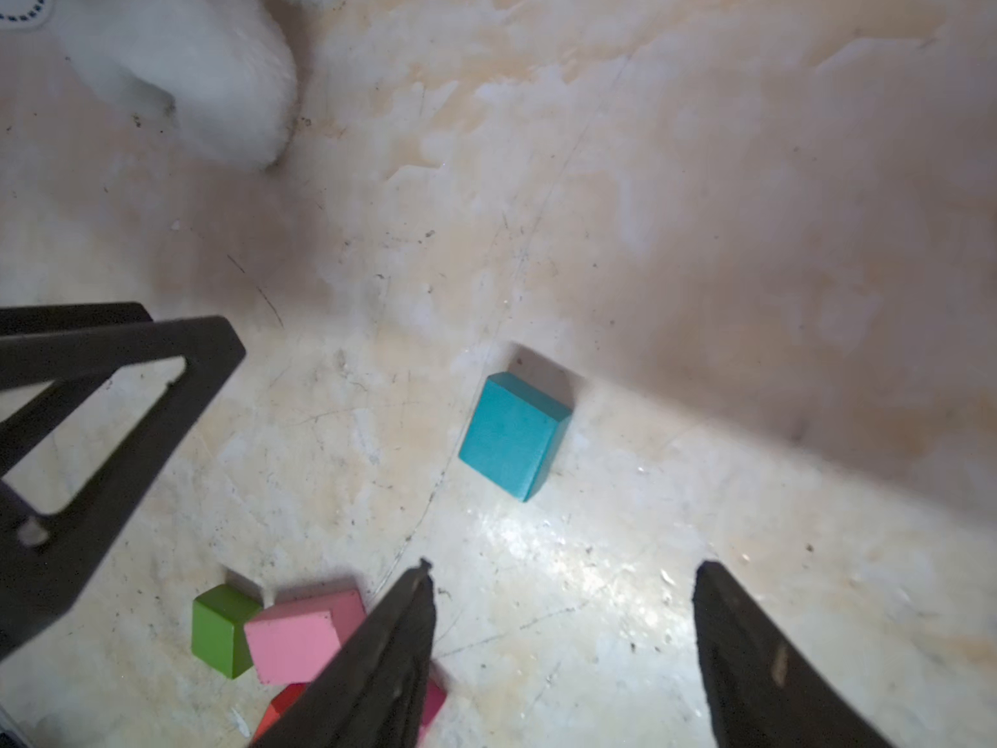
To grasp the teal block at [514, 435], the jaws have to slide left.
Counting only the direction the gripper points, the teal block at [514, 435] is ahead of the jaw tips by 6 cm.
